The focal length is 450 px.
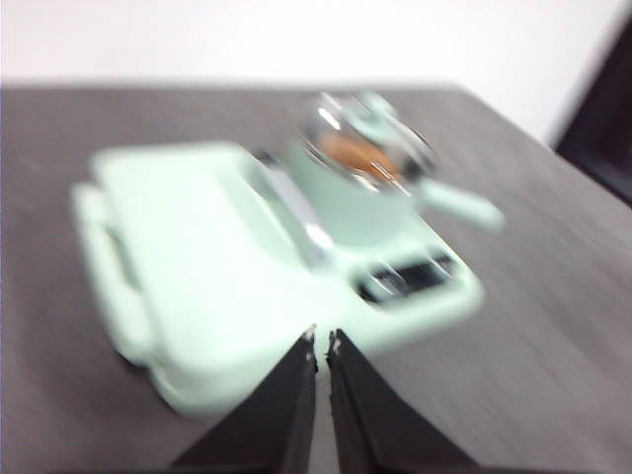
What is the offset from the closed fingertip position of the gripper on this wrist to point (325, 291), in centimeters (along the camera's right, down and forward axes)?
(0.1, 1.7, 25.8)

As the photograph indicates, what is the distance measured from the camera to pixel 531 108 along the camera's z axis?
1.419m

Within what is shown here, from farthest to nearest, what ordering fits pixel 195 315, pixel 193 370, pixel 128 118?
pixel 128 118 → pixel 195 315 → pixel 193 370

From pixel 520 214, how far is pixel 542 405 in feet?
1.193

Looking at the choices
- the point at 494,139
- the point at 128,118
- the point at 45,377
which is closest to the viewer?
the point at 45,377

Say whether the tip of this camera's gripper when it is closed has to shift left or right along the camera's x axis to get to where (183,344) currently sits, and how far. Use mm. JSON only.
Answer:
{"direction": "left", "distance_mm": 100}

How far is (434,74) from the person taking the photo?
1.086 metres

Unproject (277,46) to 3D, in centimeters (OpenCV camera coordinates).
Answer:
(-8.3, -34.7, 81.8)

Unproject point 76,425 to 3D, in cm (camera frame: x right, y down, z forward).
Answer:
(-18.7, 14.2, 34.0)

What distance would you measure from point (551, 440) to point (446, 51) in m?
0.889

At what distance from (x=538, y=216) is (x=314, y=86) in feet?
1.583

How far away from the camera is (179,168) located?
0.454 m

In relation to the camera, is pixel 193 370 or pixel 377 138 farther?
pixel 377 138

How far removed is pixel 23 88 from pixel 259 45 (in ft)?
1.224

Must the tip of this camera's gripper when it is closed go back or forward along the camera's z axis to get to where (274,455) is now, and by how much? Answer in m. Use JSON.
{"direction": "back", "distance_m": 0.052}

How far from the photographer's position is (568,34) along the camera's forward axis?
1259 mm

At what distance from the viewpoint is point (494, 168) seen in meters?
0.846

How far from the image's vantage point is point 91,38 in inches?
25.67

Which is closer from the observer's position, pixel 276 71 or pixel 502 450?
pixel 502 450

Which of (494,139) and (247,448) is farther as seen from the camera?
(494,139)

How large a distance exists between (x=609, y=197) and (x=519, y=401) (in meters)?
0.603

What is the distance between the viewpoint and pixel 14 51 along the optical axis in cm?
61.4

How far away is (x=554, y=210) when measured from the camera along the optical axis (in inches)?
30.94

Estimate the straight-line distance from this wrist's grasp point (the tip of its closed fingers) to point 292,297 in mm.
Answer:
247

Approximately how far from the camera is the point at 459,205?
1.615 ft

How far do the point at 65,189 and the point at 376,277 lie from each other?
1.214ft

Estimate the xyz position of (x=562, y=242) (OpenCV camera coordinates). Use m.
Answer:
(0.379, 0.008, 0.715)
